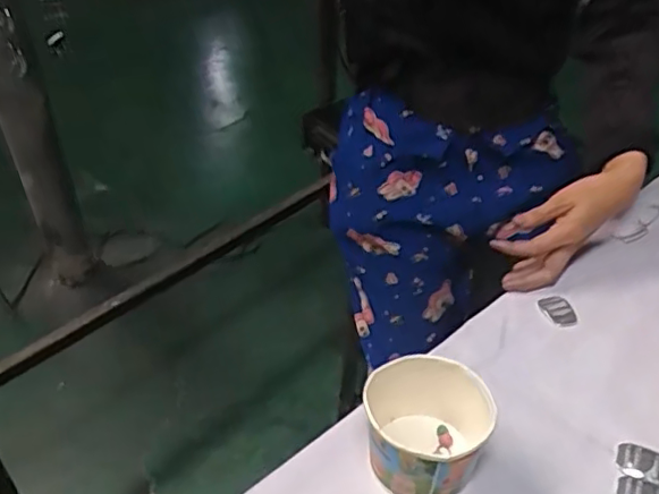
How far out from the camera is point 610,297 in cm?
67.8

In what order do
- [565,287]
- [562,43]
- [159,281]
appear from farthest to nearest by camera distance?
1. [159,281]
2. [562,43]
3. [565,287]

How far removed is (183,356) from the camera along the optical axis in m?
1.710

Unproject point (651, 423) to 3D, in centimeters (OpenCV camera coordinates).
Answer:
(26.5, 14.6, 55.4)

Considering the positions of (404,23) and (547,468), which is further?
(404,23)

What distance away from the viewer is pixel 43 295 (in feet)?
6.339

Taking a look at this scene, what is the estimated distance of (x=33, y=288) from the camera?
1.914 meters

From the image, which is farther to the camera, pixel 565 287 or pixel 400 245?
pixel 400 245

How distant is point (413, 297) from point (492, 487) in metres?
0.471

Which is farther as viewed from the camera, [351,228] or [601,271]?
[351,228]

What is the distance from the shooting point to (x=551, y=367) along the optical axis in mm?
604

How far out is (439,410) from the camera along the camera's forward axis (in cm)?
54.9

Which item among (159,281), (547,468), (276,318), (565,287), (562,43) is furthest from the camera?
(276,318)

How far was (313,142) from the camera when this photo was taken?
1.722 metres

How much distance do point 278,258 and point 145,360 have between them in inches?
19.38

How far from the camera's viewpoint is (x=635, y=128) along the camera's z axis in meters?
0.701

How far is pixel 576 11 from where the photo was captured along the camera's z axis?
2.925 feet

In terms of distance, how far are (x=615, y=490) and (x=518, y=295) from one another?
22.3 cm

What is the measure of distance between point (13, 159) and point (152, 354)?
662 millimetres

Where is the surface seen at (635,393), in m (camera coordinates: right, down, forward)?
(0.264, 0.127, 0.580)

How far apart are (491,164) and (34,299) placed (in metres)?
1.478

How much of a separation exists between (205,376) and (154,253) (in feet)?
1.761

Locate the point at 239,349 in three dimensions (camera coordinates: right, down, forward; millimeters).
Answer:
(-230, 263, 1697)
